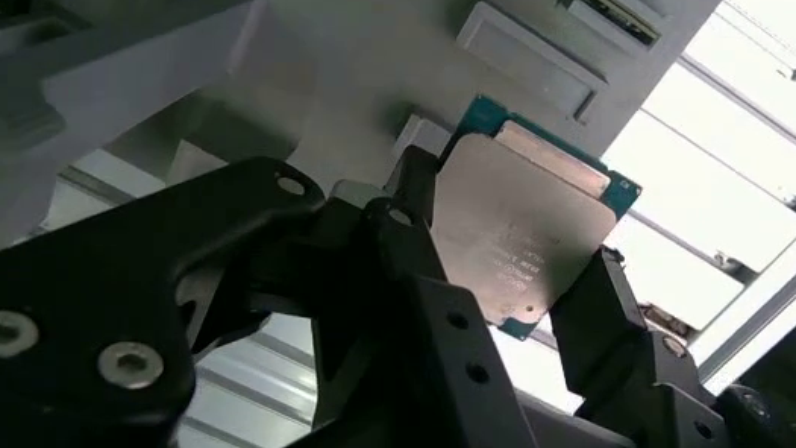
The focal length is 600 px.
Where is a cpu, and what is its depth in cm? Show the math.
Pixel: (522, 220)
Opposite edges: (437, 175), (584, 266)
Span in pixels = sqrt((584 - 437)**2 + (266 - 175)**2) = 173 px
Actual span ~ 4.2 cm
Distance from the camera = focal length * actual span / span in pixels = 600 * 4.2 / 173 = 14.6 cm
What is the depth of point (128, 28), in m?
0.152
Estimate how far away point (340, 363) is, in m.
0.099
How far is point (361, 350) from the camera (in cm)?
9.4
